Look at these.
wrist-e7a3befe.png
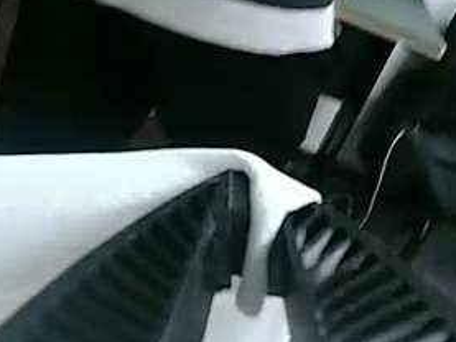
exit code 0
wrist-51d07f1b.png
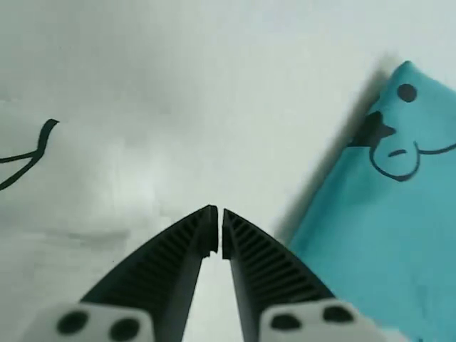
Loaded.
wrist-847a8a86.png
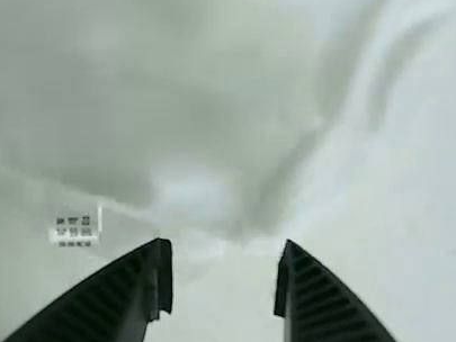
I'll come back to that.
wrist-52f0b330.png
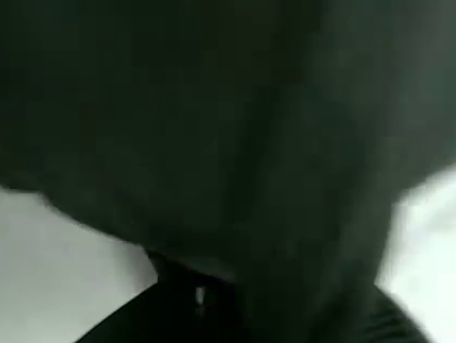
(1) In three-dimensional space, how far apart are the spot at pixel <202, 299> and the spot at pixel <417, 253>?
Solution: 5.4 cm
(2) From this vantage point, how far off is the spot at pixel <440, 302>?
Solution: 12.5 cm
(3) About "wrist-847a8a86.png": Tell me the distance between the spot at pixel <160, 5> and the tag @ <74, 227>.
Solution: 8.7 cm
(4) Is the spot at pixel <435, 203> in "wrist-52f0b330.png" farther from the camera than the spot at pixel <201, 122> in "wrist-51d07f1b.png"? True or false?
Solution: False
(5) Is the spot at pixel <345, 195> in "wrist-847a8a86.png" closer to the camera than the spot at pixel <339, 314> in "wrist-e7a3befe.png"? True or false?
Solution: False
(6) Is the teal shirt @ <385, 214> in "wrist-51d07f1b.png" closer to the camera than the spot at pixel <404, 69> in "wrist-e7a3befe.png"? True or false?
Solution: True
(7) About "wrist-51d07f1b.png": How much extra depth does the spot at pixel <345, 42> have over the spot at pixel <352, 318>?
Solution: 11.3 cm
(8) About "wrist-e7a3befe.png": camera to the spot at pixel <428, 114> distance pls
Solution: 187.8 cm
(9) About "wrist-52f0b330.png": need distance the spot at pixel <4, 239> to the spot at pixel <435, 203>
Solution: 10.5 cm
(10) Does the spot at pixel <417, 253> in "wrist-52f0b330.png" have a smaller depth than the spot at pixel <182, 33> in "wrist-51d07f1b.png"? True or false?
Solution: True
